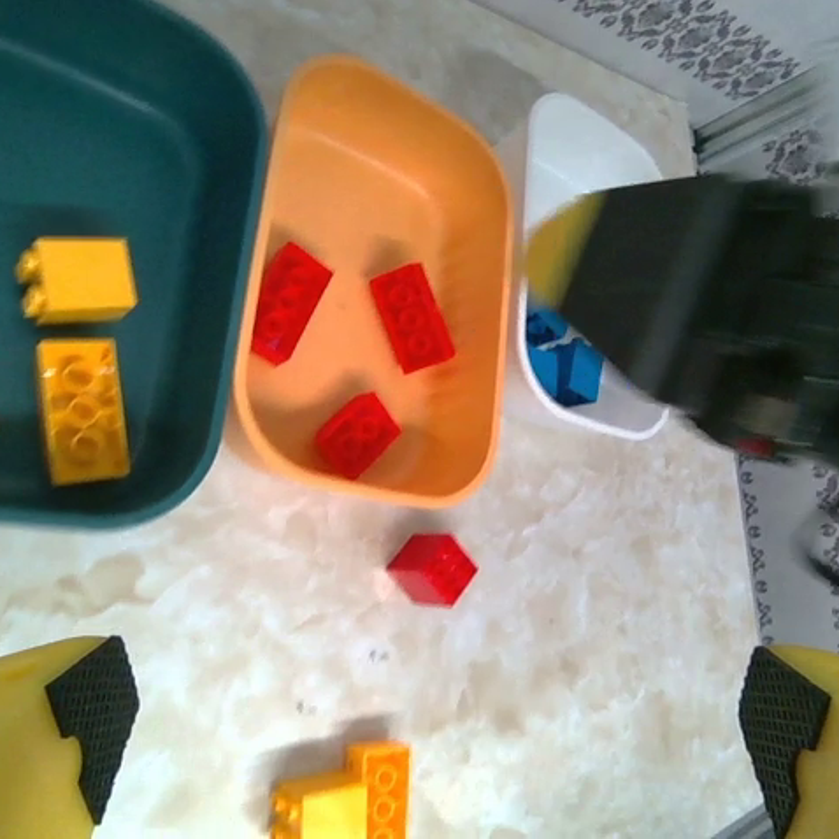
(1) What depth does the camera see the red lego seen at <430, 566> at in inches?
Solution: 15.9
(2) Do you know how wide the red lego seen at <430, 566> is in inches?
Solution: 1.9
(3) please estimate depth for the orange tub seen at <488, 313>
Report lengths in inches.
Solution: 17.2
